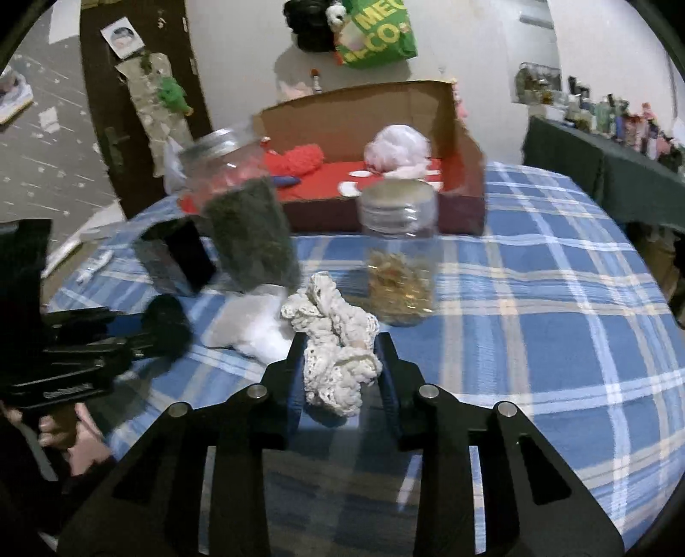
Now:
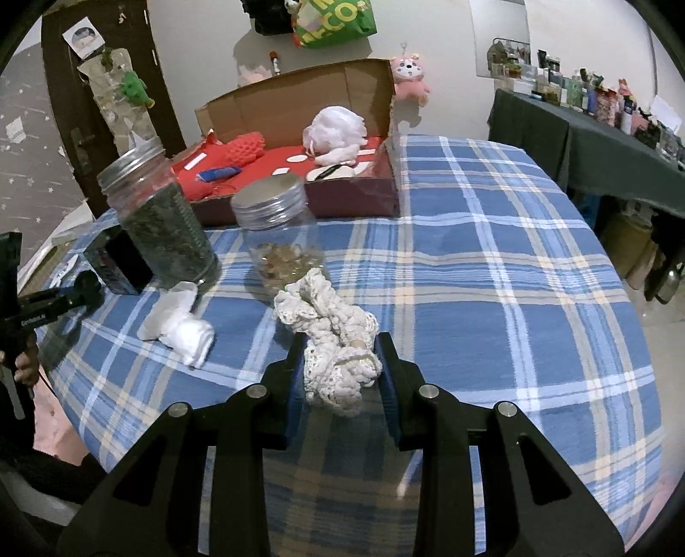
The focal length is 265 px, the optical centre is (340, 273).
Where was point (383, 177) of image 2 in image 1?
[476, 196]
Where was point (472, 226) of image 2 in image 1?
[546, 247]
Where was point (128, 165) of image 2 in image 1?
[220, 144]
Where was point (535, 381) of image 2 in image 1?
[617, 378]
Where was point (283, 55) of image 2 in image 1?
[324, 72]
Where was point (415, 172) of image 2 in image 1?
hidden
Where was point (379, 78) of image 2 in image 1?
[441, 100]
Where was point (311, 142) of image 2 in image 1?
[377, 159]
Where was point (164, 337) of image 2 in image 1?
[244, 345]
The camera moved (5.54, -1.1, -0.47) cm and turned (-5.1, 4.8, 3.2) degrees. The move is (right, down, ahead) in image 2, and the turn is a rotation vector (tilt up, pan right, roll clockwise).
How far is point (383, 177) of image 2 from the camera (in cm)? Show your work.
Same point in image 1: (476, 196)
Lens distortion: too large to triangulate
Estimated depth ~ 19.1 cm
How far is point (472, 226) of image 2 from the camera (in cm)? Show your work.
Same point in image 1: (546, 247)
Lens distortion: too large to triangulate
Estimated depth ~ 19.5 cm
